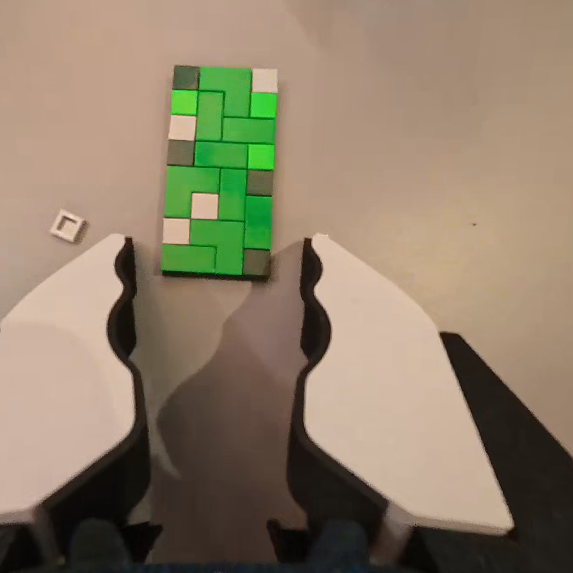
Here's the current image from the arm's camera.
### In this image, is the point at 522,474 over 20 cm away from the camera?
no

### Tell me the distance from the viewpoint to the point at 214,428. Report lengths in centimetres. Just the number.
13.9

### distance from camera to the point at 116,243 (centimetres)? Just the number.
11.4

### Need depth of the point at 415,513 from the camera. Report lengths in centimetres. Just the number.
6.6

